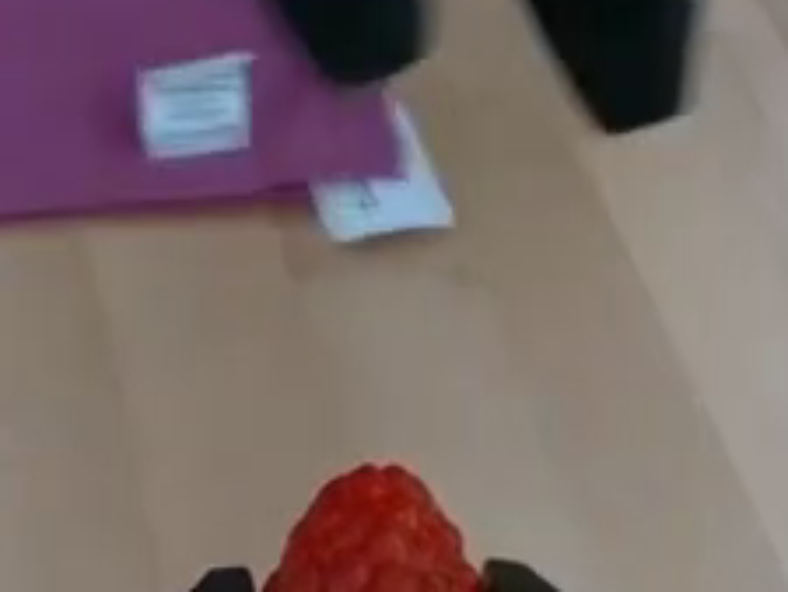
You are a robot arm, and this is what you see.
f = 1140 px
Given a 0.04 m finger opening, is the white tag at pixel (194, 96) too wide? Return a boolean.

False

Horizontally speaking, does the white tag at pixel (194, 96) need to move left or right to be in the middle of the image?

Right

